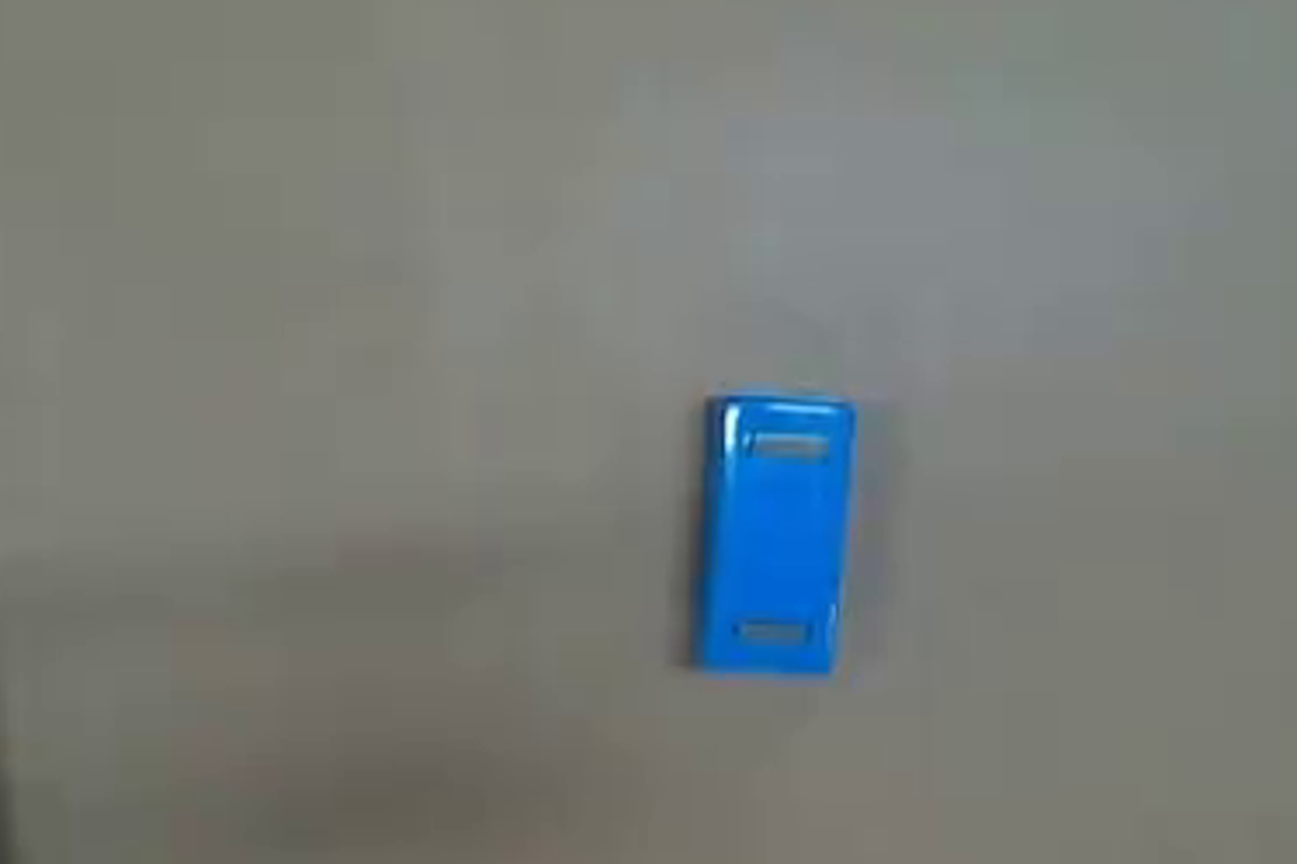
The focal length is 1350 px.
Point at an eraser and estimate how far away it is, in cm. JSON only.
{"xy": [778, 529], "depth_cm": 51.9}
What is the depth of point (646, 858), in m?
0.579
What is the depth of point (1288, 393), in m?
0.544
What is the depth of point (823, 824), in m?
0.576
